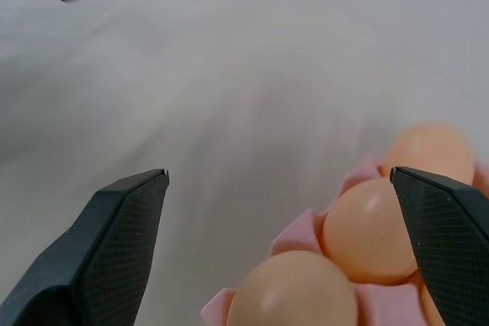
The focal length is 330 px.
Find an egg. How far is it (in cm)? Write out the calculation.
Location: (365, 237)
Endpoints: (350, 189), (378, 283)
Span in the image = √((378 − 350)² + (283 − 189)²) = 98 px
Physical span ≈ 3.3 cm
Distance = focal length × physical span / span in the image = 330 × 3.3 / 98 = 11.1 cm
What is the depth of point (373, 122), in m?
0.212
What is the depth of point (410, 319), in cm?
9.9
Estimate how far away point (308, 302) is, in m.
0.098
